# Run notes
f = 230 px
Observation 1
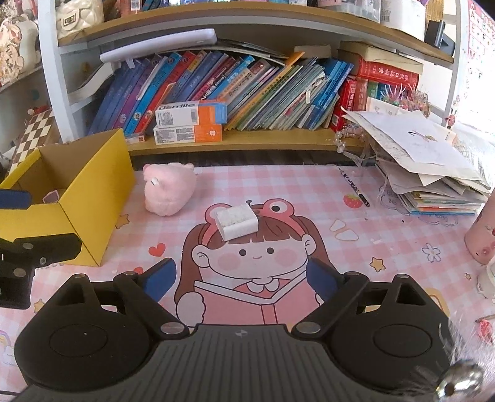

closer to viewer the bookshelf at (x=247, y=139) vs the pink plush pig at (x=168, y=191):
the pink plush pig
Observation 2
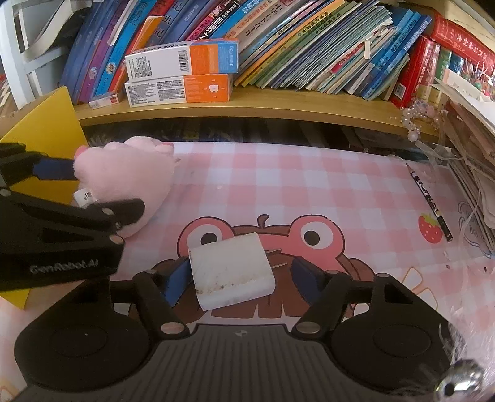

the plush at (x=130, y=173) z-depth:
158 millimeters
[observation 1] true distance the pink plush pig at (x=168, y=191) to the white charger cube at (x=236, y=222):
105 millimeters
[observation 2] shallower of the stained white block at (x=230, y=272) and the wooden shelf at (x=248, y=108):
the stained white block
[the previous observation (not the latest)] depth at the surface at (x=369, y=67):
419 millimeters
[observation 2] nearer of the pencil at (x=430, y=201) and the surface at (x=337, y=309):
the surface at (x=337, y=309)
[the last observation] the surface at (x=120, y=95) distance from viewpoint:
300 millimeters
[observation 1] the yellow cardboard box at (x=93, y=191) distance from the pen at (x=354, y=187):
443 millimeters
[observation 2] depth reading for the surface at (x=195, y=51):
224 millimeters
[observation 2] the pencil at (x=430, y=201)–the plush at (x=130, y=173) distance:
316 millimeters
